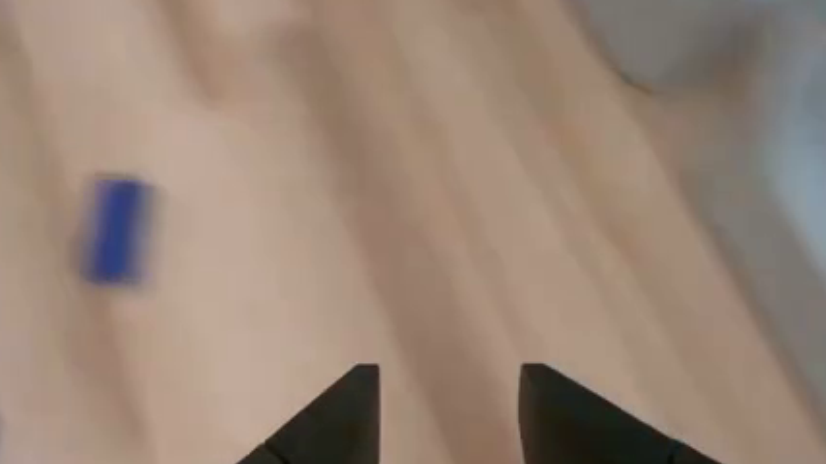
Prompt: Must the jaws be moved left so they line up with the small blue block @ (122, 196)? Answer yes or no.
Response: yes

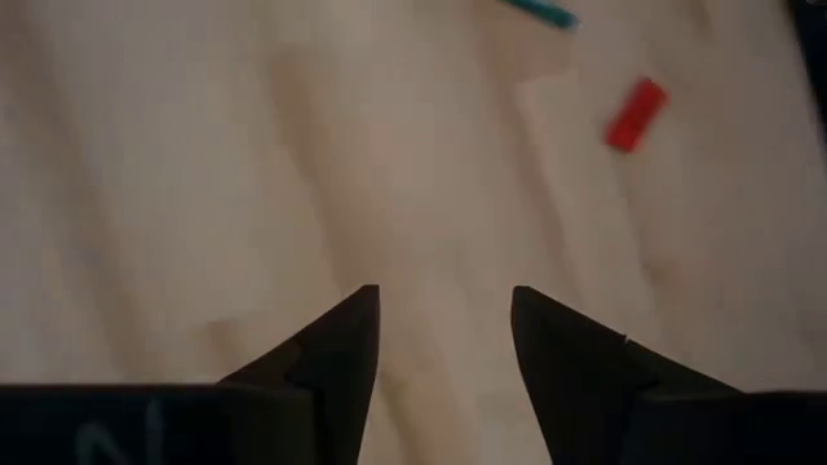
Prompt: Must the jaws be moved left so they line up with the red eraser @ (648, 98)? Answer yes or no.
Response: no

